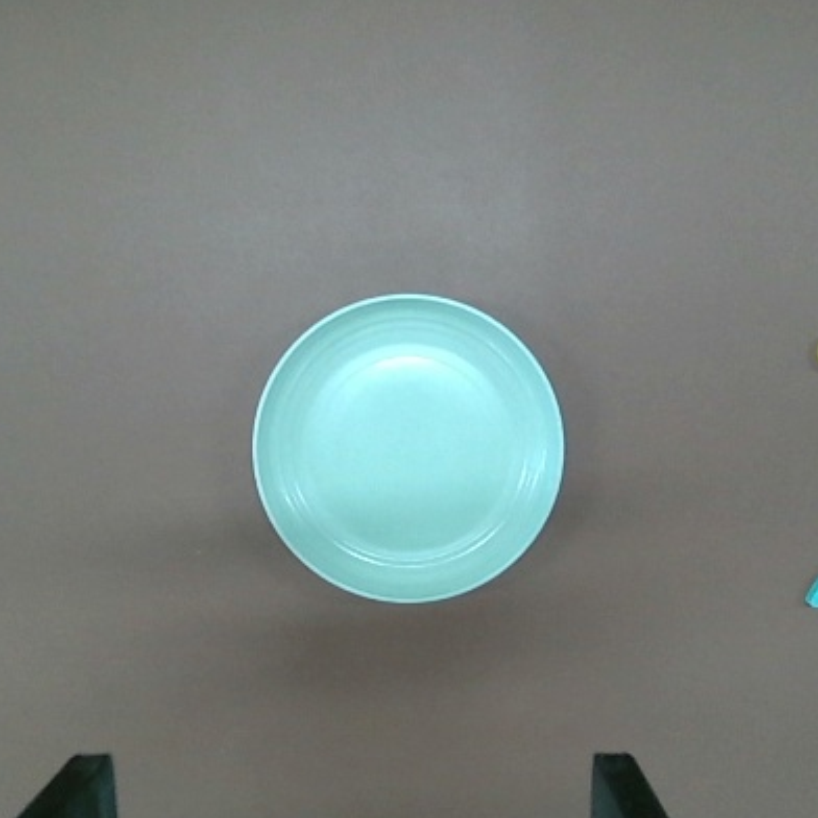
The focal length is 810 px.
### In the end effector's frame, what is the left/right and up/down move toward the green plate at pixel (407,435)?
Lining the jaws up with the green plate requires a translation of 0.010 meters right and 0.050 meters up.

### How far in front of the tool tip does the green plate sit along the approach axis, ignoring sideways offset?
Looking down the gripper's axis, the fingertips are behind the green plate by 0.371 meters.

